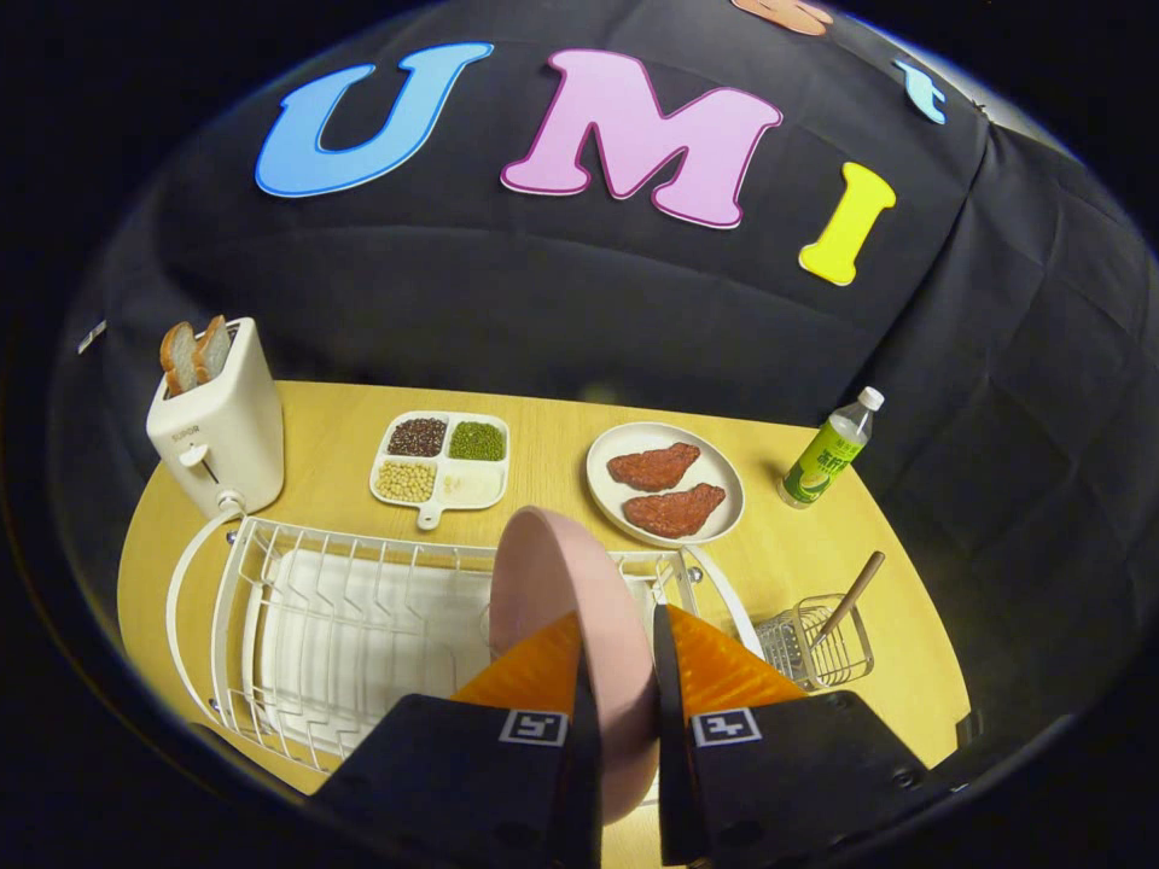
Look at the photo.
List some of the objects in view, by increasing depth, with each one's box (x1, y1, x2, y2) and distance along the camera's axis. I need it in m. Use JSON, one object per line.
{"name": "metal wire basket", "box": [756, 594, 874, 693], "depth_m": 0.274}
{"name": "white divided tray", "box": [368, 410, 512, 530], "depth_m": 0.394}
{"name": "brown steak", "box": [623, 483, 727, 538], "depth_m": 0.427}
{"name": "green bottle", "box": [780, 386, 884, 509], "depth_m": 0.429}
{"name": "brown steak", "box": [607, 443, 700, 492], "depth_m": 0.475}
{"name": "white oval plate", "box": [586, 422, 745, 549], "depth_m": 0.513}

